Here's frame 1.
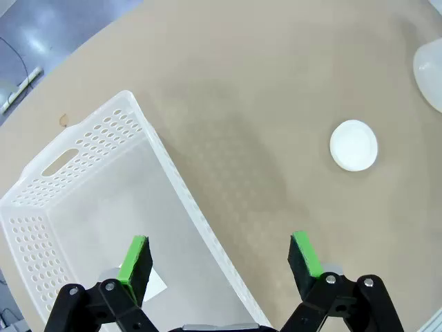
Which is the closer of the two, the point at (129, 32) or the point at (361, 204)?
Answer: The point at (361, 204)
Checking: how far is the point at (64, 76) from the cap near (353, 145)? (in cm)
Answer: Roughly 38.6 centimetres
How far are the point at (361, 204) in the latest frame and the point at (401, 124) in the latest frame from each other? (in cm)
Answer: Roughly 11.2 centimetres
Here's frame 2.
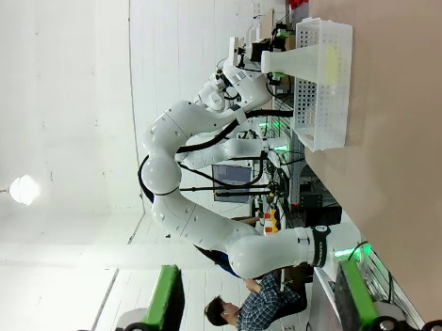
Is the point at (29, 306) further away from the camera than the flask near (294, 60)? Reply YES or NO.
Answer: YES
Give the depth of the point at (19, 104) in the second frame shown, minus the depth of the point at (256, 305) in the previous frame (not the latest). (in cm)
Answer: 370.8 centimetres
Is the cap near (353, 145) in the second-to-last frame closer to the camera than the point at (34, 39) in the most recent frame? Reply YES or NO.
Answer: YES
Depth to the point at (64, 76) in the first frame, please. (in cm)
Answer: Roughly 29.5 centimetres
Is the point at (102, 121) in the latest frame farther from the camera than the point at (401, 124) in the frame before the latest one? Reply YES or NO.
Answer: YES
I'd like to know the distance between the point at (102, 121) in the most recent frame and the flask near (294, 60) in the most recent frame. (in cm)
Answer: Roughly 390.3 centimetres
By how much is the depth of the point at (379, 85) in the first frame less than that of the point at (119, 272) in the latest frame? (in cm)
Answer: 326.9 centimetres
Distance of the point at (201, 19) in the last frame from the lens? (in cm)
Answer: Roughly 403.1 centimetres
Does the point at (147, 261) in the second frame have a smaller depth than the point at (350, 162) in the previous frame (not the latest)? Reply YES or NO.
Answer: NO
